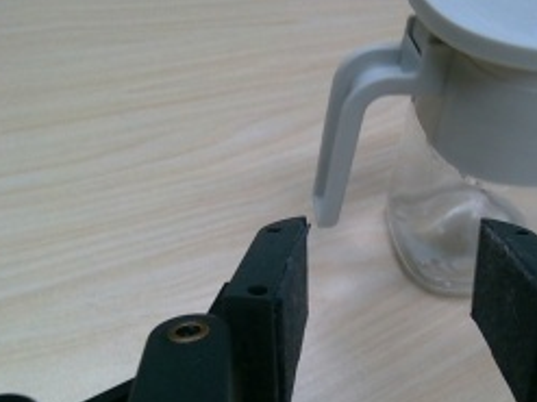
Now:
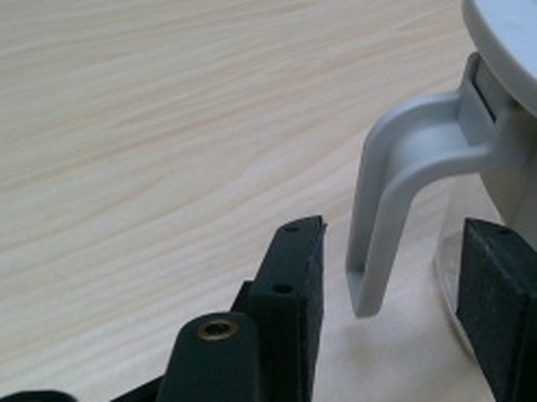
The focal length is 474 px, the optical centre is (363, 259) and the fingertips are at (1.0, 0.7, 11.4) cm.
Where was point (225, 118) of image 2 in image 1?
[222, 95]
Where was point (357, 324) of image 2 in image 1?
[318, 234]
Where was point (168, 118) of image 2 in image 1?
[173, 91]
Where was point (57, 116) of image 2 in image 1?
[75, 80]
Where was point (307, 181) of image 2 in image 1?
[287, 146]
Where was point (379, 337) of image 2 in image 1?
[333, 256]
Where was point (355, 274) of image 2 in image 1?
[318, 198]
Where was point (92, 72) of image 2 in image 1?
[108, 51]
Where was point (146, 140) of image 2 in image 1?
[153, 104]
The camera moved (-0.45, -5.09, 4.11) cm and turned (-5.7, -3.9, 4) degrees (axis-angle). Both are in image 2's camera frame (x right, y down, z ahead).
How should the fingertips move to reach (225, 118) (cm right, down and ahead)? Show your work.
Match in image 1: (222, 95)
Lens distortion: small
Without the rotation = (222, 95) rotated by (5.7, 3.9, -4) degrees = (239, 53)
Disparity in y = 53 - 118 = -65 px
Pixels from centre = 53 - 259 = -206 px
Depth = (focal length * move down - pixels from centre * move ahead) / disparity = (474 * (-5.09) - (-206) * 4.11) / (-65) = (-2412.66 - (-846.66)) / (-65) = -1566 / (-65) = 24.1 cm
Right of the camera = (x - centre x) * depth / focal length = (225 - 363) * 24.1 / 474 = -7.0 cm
Down from the camera = (y - centre y) * depth / focal length = (118 - 259) * 24.1 / 474 = -7.2 cm
From the fingertips = (right, down, depth) - fingertips = (-7.0, -7.2, 24.1) - (1.0, 0.7, 11.4) = (-8.0, -7.9, 12.7) cm
If I closed now, would that point be between the fingertips? no
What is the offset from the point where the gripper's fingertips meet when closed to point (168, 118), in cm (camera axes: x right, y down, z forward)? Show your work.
Match in image 1: (173, 91)
Lens distortion: small
Without the rotation = (173, 91) rotated by (5.7, 3.9, -4) degrees = (190, 54)
Disparity in y = 54 - 118 = -64 px
Pixels from centre = 54 - 259 = -205 px
Depth = (focal length * move down - pixels from centre * move ahead) / disparity = (474 * (-5.09) - (-205) * 4.11) / (-64) = (-2412.66 - (-842.55)) / (-64) = -1570.11 / (-64) = 24.5 cm
Right of the camera = (x - centre x) * depth / focal length = (168 - 363) * 24.5 / 474 = -10.1 cm
Down from the camera = (y - centre y) * depth / focal length = (118 - 259) * 24.5 / 474 = -7.3 cm
From the fingertips = (right, down, depth) - fingertips = (-10.1, -7.3, 24.5) - (1.0, 0.7, 11.4) = (-11.1, -8.0, 13.1) cm
If I closed now, would that point be between the fingertips? no
